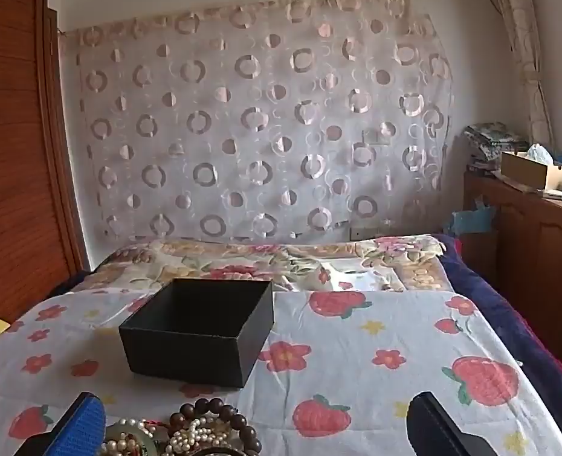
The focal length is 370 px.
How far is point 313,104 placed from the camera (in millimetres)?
2071

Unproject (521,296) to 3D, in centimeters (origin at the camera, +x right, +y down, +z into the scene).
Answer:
(115.2, 26.9, 148.3)

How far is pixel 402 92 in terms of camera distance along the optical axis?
6.608 feet

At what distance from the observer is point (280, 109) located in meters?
2.085

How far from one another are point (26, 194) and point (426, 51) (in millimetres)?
2163

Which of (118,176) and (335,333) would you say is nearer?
(335,333)

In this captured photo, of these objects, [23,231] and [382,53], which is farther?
[382,53]

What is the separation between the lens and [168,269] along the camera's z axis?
4.315 ft

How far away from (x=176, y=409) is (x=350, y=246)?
1229mm

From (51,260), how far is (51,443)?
1396 millimetres

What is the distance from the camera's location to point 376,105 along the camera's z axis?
6.708 ft

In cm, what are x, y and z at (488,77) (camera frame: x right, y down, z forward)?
(130.1, -100.4, 195.8)

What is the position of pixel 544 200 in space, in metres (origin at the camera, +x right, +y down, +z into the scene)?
(1.151, -0.174, 1.334)

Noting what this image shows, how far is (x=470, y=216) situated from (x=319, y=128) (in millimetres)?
964

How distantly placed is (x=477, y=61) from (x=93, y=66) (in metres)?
2.365

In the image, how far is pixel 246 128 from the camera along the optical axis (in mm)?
2118

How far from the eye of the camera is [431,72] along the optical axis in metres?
1.973

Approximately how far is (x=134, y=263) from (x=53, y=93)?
2.583 feet

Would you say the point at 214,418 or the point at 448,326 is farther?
the point at 448,326

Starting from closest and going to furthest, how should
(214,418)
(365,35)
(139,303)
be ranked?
(214,418) → (139,303) → (365,35)

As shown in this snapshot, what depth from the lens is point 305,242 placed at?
229.0cm

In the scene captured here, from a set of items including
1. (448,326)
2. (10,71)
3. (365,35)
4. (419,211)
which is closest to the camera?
(448,326)

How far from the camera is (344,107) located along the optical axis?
2.066m
